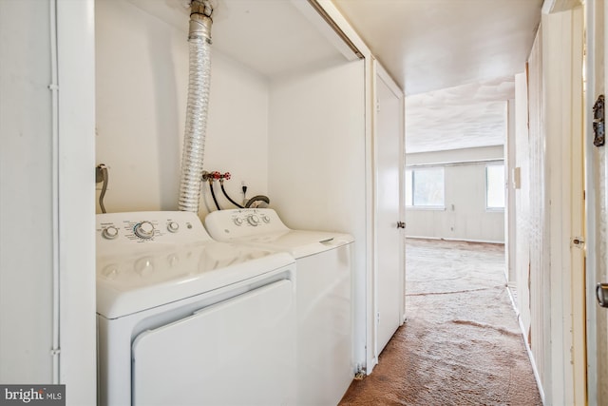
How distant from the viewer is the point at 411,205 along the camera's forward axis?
25.7 ft

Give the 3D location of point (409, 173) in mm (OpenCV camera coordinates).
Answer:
(2913, -810, 7703)

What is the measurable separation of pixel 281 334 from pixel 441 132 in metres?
5.11

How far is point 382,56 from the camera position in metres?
1.90

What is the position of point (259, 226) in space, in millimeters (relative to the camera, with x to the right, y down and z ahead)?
(-276, 148, 1751)

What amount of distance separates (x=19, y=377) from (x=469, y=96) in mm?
4042

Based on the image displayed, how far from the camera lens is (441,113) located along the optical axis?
3.95 metres

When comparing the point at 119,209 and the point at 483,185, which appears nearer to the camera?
the point at 119,209

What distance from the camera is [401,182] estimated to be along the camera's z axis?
2.48 metres

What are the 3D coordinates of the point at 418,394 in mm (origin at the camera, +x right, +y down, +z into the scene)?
(645, 1076, 1579)

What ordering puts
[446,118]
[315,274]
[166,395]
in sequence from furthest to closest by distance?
1. [446,118]
2. [315,274]
3. [166,395]

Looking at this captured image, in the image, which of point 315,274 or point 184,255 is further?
point 315,274

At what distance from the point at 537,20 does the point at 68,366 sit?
230 cm

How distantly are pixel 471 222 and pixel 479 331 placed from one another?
17.8 ft

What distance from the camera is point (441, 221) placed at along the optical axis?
7402 millimetres

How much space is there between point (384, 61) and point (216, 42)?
1.13 m

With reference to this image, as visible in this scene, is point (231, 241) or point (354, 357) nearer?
point (231, 241)

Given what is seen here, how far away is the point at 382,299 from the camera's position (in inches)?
80.3

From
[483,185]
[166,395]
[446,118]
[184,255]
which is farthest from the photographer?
[483,185]

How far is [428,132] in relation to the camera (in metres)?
5.04

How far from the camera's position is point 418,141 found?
18.8 feet

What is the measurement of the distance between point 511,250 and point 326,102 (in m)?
3.10

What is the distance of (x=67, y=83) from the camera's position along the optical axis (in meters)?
0.50
